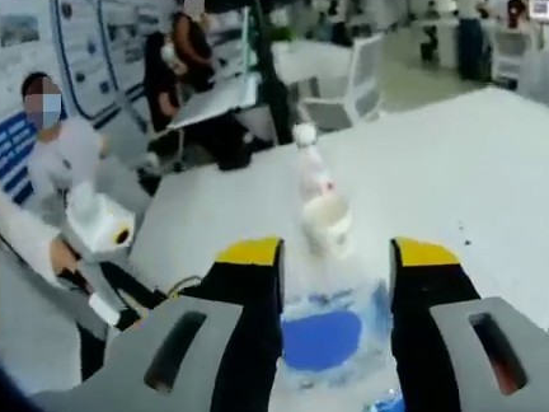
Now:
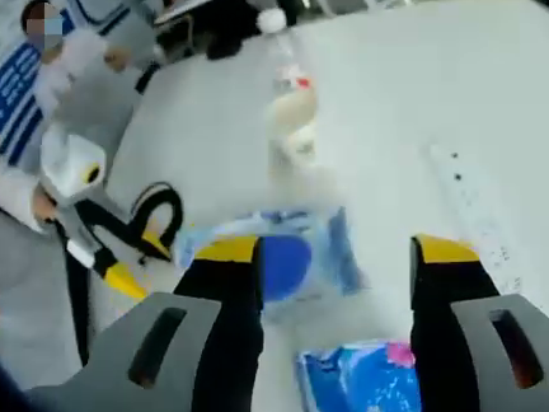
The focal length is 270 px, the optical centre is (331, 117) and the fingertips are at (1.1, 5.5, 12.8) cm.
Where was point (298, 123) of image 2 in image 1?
[335, 218]
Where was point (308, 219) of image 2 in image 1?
[352, 296]
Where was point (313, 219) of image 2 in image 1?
[357, 295]
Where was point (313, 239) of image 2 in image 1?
[361, 311]
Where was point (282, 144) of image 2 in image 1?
[321, 236]
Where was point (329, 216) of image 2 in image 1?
[372, 290]
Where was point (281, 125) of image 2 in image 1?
[321, 219]
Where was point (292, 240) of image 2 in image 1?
[342, 315]
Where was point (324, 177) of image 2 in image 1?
[358, 263]
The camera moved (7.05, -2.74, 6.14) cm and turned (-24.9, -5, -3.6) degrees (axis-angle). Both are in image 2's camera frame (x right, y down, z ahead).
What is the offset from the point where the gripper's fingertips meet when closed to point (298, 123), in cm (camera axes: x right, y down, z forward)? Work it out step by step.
In image 1: (335, 218)
Lens distortion: small
Without the rotation = (335, 218) rotated by (24.9, 5, 3.6) degrees = (356, 97)
Parallax in x = 356 - 298 = 58 px
Pixels from centre = 356 - 331 = 25 px
Depth = (focal length * move right - pixels from centre * move ahead) / parallax = (270 * 7.05 - 25 * 6.14) / 58 = (1903.5 - 153.5) / 58 = 1750 / 58 = 30.2 cm
Right of the camera = (x - centre x) * depth / focal length = (298 - 331) * 30.2 / 270 = -3.7 cm
Down from the camera = (y - centre y) * depth / focal length = (123 - 117) * 30.2 / 270 = 0.7 cm
Offset = (right, down, depth) - fingertips = (-3.7, 0.7, 30.2) - (1.1, 5.5, 12.8) = (-4.8, -4.8, 17.4) cm
Is that point where the fingertips would close? no
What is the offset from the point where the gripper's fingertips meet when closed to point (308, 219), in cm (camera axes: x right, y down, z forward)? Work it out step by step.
In image 1: (352, 296)
Lens distortion: too large to triangulate
Depth by eye ≈ 28.5 cm
Right of the camera ≈ -2.6 cm
Down from the camera ≈ 11.4 cm
Offset = (right, down, depth) - fingertips = (-2.6, 11.4, 28.5) - (1.1, 5.5, 12.8) = (-3.7, 5.9, 15.7) cm
Is that point where the fingertips would close? no
